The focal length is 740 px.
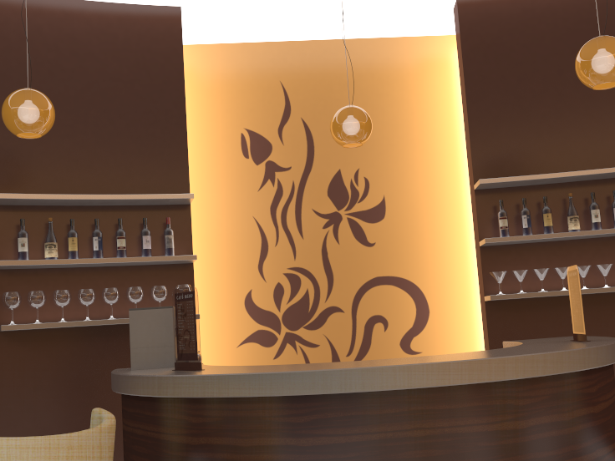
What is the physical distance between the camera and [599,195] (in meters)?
5.66

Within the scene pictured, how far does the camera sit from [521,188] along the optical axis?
226 inches

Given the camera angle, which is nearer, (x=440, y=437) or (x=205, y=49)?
(x=440, y=437)

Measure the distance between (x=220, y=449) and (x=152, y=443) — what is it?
476mm

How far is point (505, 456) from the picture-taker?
3119mm

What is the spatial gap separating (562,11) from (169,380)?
4363 mm

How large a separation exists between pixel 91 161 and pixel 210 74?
5.21 feet

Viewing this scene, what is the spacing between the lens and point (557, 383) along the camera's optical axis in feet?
10.9

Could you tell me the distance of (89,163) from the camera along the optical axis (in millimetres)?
5396

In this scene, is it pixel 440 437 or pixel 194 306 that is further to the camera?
pixel 194 306

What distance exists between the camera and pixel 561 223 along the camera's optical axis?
5.68 meters

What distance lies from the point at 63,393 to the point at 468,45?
403 centimetres

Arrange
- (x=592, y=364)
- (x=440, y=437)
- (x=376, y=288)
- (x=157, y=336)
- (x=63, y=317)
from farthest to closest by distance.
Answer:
(x=376, y=288)
(x=63, y=317)
(x=157, y=336)
(x=592, y=364)
(x=440, y=437)

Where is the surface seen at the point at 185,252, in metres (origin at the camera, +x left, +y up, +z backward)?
(0.91, -0.17, -5.52)

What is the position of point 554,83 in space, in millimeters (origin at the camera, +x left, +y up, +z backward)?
(-1930, 1146, -5812)

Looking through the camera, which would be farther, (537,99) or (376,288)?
(376,288)

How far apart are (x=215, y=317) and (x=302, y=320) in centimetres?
74

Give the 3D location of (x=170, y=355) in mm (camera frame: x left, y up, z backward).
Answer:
(765, -695, -4114)

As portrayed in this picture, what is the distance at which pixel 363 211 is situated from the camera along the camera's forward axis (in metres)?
6.46

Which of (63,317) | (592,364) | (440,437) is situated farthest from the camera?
(63,317)

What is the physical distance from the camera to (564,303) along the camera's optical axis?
561cm

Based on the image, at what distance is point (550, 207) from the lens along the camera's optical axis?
5708 mm

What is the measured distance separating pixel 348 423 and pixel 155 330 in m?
1.49
